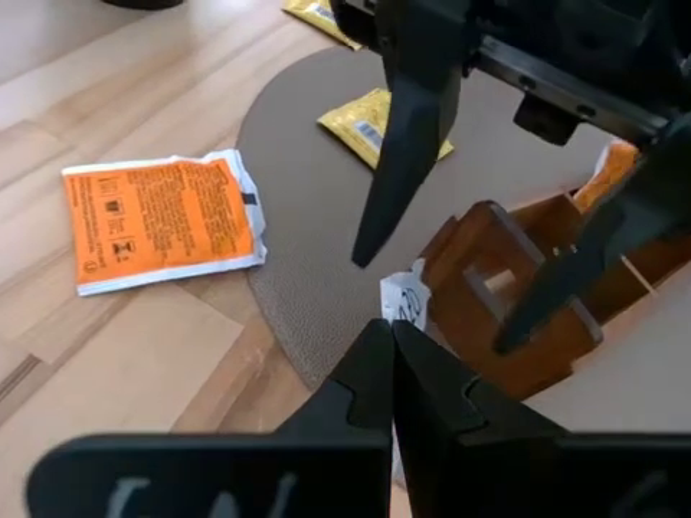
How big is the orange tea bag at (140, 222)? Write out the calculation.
Actual span ~ 7.6 cm
Edge pixels: (74, 231), (260, 207)
Span in pixels = sqrt((260 - 74)**2 + (231 - 207)**2) = 188 px
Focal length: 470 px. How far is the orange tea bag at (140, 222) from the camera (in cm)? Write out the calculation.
Depth = focal length * actual span / span in pixels = 470 * 7.6 / 188 = 19.0 cm
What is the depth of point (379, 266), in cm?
23.5
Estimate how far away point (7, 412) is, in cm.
14.7
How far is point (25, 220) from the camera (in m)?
0.184
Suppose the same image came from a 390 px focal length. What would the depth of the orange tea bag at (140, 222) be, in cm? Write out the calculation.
Depth = focal length * actual span / span in pixels = 390 * 7.6 / 188 = 15.8 cm
